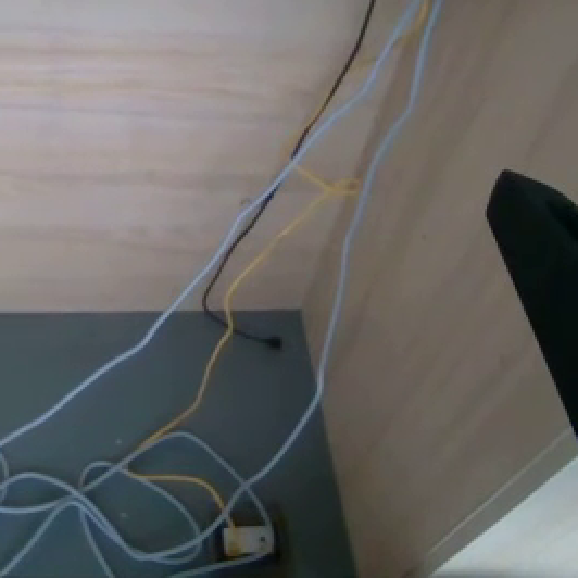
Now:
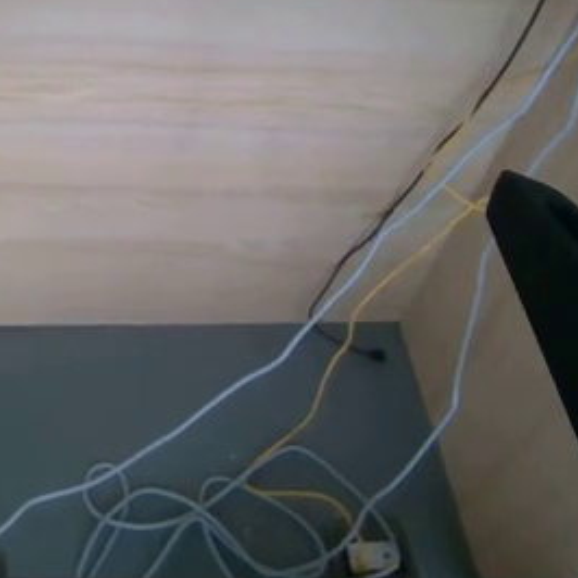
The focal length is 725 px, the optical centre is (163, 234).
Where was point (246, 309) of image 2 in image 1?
[144, 296]
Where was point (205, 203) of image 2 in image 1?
[81, 186]
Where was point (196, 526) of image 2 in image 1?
[72, 510]
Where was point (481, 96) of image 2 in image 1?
[339, 80]
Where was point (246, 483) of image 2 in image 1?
[127, 468]
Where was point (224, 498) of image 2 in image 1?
[103, 483]
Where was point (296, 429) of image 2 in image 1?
[184, 414]
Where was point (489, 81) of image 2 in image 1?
[345, 65]
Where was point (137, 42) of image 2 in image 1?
out of view
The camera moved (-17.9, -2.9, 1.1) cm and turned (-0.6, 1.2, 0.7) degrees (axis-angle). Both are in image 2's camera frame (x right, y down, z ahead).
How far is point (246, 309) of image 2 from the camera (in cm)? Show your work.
Same point in image 1: (144, 296)
Lens distortion: small
Corrected for the turn = (144, 296) rotated by (0.6, -1.2, -0.7) degrees = (130, 289)
Shift in x = 130 - 246 = -116 px
Pixels from centre = 130 - 163 = -33 px
Depth = (focal length * move right - pixels from centre * move ahead) / shift = (725 * (-17.9) - (-33) * 1.1) / (-116) = (-12977.5 - (-36.3)) / (-116) = -12941.2 / (-116) = 111.6 cm
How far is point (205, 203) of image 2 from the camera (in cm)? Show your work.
Same point in image 1: (81, 186)
Lens distortion: small
Corrected for the turn = (81, 186) rotated by (0.6, -1.2, -0.7) degrees = (65, 179)
Shift in x = 65 - 205 = -140 px
Pixels from centre = 65 - 163 = -98 px
Depth = (focal length * move right - pixels from centre * move ahead) / shift = (725 * (-17.9) - (-98) * 1.1) / (-140) = (-12977.5 - (-107.8)) / (-140) = -12869.7 / (-140) = 91.9 cm
